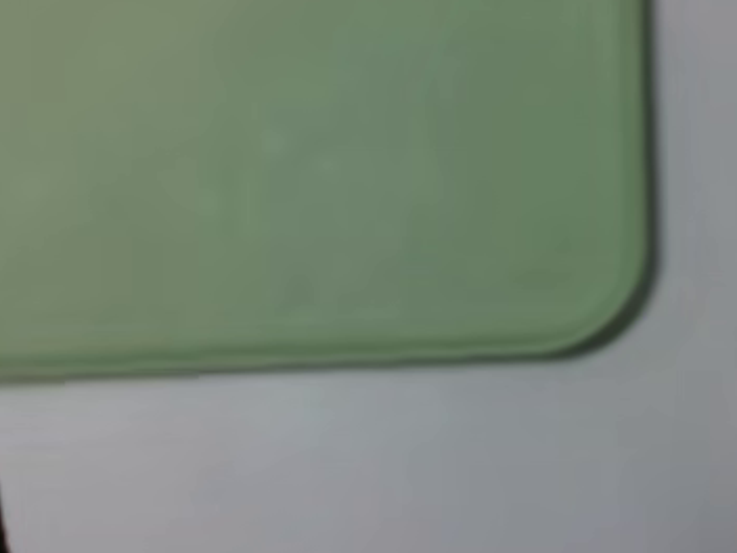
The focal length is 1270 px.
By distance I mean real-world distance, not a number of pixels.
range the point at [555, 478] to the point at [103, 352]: 14.8 cm
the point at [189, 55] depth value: 41.9 cm
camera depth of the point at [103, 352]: 41.6 cm
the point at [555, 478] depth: 39.3 cm
